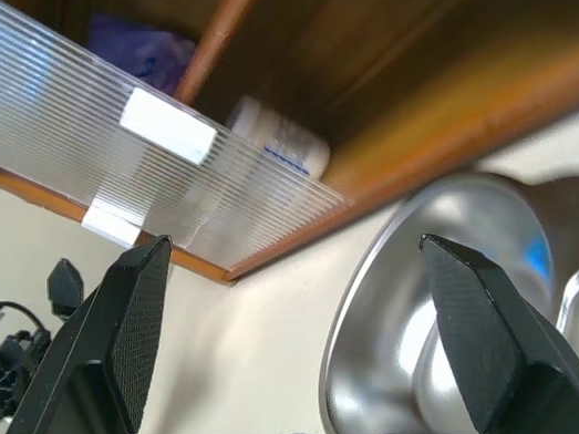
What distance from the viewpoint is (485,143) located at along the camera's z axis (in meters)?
0.253

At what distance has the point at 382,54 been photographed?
40.2 centimetres

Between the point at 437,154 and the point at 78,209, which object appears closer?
the point at 437,154

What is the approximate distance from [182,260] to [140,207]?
0.101 meters

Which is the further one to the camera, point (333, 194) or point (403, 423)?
point (333, 194)

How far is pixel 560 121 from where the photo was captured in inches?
9.03

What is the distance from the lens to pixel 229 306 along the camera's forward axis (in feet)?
1.632

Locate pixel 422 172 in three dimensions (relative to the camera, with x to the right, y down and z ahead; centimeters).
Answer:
(8.5, -2.9, 28.8)

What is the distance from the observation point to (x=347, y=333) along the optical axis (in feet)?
0.796

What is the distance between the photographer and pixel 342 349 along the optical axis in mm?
240

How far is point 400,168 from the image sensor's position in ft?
0.986

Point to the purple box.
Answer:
(138,49)

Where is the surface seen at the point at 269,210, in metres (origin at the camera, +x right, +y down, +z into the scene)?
(-0.018, -0.005, 0.379)

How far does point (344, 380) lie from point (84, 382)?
186 millimetres

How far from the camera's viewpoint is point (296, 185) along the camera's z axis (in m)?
0.340

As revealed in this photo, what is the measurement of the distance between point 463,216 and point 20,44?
0.278m

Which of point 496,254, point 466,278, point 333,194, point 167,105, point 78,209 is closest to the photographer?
point 466,278

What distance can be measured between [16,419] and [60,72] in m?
0.272
